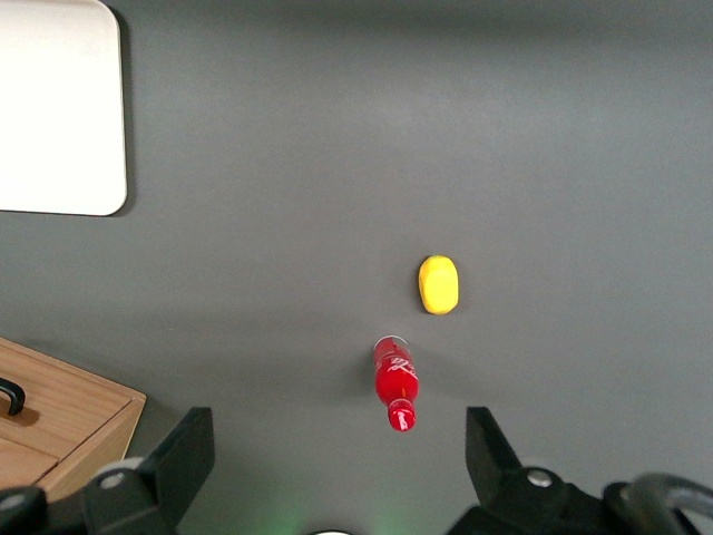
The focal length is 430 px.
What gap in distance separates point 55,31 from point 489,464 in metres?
0.690

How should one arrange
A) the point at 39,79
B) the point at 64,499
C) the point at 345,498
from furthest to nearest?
the point at 345,498
the point at 39,79
the point at 64,499

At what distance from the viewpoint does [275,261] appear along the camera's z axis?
596 millimetres

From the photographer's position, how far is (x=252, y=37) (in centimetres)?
54.1

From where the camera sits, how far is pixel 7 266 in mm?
591

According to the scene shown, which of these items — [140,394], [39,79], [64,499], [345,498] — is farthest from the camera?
[345,498]

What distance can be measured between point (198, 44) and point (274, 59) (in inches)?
3.83

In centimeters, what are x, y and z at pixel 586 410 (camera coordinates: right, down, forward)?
(34.1, 21.7, 64.6)

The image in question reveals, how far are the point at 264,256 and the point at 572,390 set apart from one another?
0.494 metres

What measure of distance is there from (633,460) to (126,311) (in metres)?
0.797

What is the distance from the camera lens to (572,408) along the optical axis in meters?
0.645

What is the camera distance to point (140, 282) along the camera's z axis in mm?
598

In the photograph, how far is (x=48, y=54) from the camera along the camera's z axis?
1.769 feet

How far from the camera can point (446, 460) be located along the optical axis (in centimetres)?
65.9

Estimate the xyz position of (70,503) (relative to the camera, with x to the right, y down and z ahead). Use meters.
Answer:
(-0.068, 0.055, 0.099)

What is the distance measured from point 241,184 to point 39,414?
370 millimetres

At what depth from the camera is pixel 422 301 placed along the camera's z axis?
0.585 meters

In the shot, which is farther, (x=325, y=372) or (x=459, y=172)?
(x=325, y=372)

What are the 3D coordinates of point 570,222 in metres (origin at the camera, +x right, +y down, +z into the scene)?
(0.290, -0.063, 0.593)

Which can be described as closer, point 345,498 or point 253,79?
point 253,79

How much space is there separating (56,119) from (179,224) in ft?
0.668

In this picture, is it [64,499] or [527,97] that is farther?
[527,97]

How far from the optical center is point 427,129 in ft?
1.858
